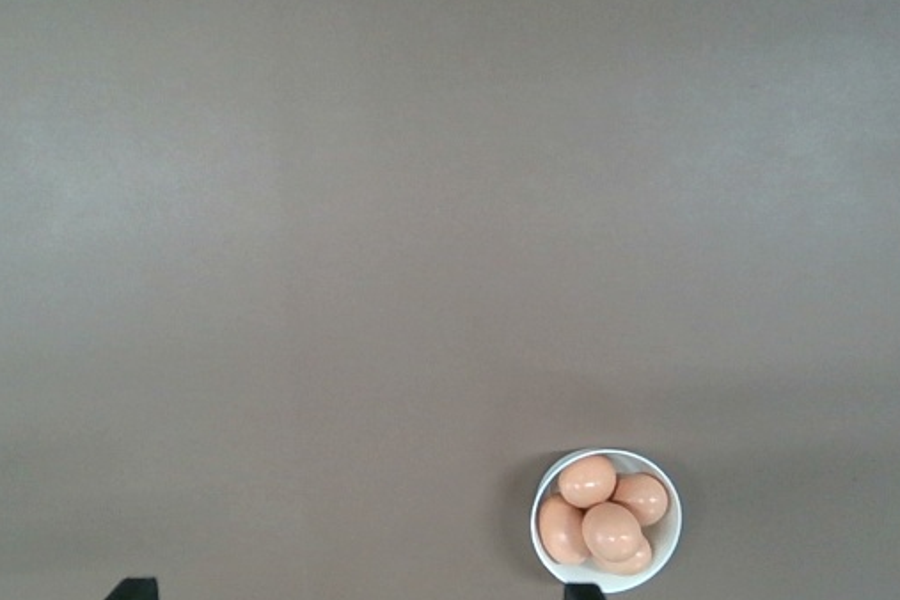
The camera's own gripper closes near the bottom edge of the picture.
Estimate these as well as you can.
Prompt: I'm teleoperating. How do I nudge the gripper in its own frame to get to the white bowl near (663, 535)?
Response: 0.213 m to the right, then 0.133 m down, then 0.364 m forward

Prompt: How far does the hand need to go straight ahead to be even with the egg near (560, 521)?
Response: 0.365 m

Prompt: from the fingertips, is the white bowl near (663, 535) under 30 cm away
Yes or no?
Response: No

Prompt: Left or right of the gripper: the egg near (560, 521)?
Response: Right

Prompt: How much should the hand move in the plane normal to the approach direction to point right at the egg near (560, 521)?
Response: 0.131 m to the right, then 0.120 m down

